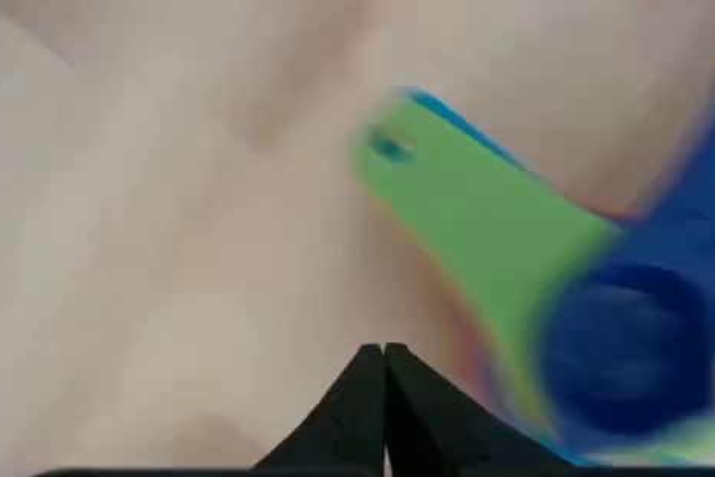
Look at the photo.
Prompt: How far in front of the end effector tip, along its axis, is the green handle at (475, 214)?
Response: About 4.5 cm along the axis.

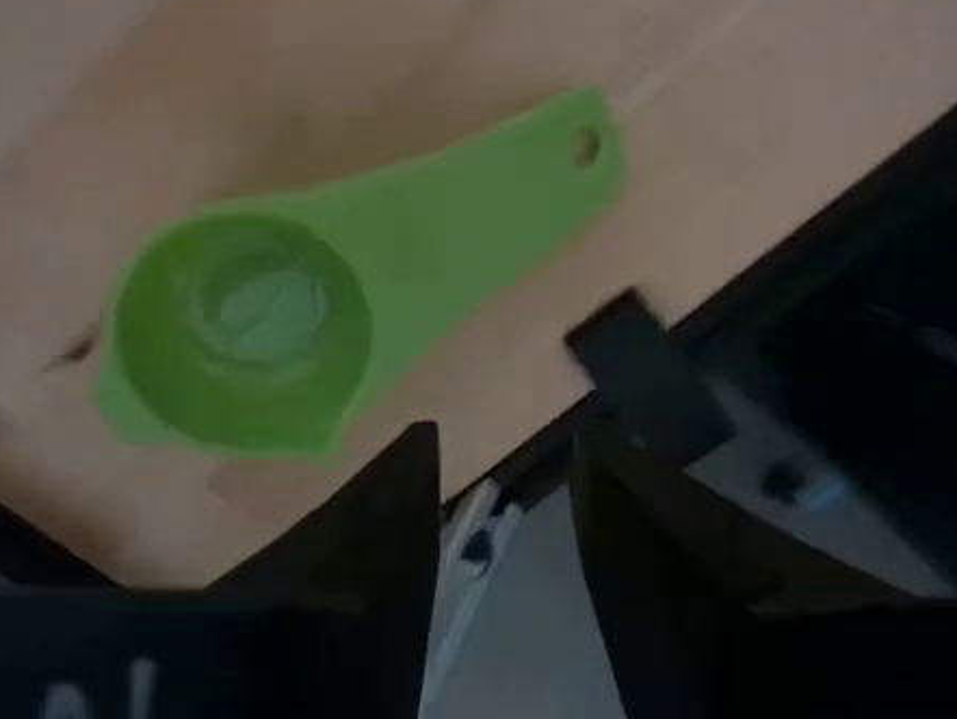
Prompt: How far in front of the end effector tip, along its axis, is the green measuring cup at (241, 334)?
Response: About 8.3 cm along the axis.

